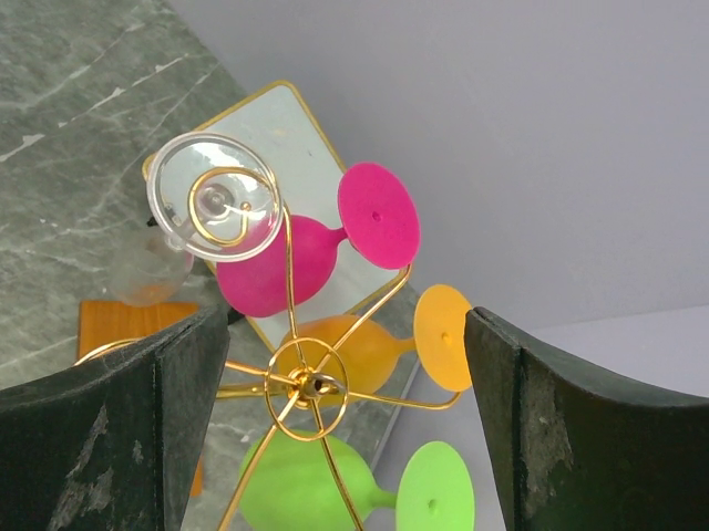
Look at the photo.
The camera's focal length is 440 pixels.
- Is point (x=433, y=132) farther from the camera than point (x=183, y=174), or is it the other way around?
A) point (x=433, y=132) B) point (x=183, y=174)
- A) point (x=433, y=132)
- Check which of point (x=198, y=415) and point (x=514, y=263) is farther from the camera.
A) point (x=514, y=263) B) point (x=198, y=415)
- A) point (x=514, y=263)
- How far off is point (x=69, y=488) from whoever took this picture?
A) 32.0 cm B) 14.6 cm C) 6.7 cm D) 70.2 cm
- C) 6.7 cm
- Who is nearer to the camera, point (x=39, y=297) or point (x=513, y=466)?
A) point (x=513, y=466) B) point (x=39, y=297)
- A) point (x=513, y=466)
